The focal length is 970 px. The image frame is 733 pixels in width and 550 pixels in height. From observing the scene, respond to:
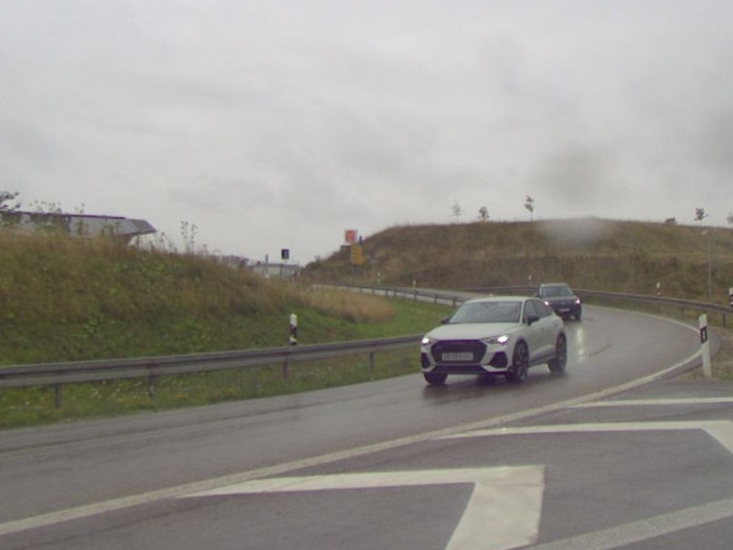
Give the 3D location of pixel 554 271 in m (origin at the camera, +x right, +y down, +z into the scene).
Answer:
(13.14, -0.27, 67.90)

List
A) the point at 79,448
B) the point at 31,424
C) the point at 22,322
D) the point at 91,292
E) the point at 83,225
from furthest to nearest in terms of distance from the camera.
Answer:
the point at 83,225
the point at 91,292
the point at 22,322
the point at 31,424
the point at 79,448

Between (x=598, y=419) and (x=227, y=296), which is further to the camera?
(x=227, y=296)

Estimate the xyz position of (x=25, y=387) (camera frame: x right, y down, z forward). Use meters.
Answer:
(-6.15, 1.96, 17.31)

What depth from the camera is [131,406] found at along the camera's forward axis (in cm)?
1510

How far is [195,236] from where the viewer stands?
1118 inches

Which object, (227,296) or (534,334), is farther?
(227,296)

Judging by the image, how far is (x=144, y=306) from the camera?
23032 millimetres

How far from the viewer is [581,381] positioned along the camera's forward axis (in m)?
16.1

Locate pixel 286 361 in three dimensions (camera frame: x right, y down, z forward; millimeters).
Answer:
(-1662, 1742, 20085)

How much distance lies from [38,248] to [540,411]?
15202 mm

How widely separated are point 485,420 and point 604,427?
1640mm

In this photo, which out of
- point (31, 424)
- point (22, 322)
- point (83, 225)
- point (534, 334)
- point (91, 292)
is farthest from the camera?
point (83, 225)

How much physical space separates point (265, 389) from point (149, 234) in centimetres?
1056

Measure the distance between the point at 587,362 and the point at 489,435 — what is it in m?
12.0

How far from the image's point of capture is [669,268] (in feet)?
180

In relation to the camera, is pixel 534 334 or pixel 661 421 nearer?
pixel 661 421

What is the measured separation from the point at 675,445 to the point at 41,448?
6.18 m

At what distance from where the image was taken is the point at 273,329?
26428 mm

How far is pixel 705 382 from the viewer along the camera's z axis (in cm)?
1492

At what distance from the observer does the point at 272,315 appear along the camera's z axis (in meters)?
27.5

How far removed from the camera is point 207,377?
19564mm

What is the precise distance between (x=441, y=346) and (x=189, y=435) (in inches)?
309
